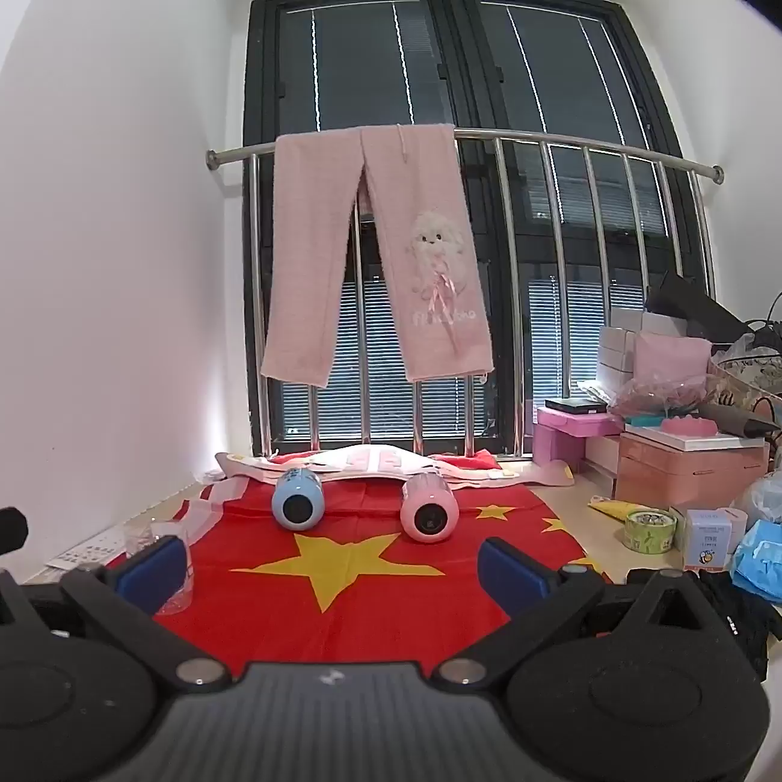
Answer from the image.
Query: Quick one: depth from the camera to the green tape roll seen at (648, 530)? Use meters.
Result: It's roughly 0.473 m from the lens.
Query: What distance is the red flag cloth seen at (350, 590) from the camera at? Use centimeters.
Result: Approximately 47.0 cm.
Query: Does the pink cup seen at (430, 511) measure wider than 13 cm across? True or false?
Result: False
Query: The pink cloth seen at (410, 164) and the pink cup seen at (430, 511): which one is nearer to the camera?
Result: Looks like the pink cup.
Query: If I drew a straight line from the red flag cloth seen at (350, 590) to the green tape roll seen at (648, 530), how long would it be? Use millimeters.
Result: I get 395 mm.
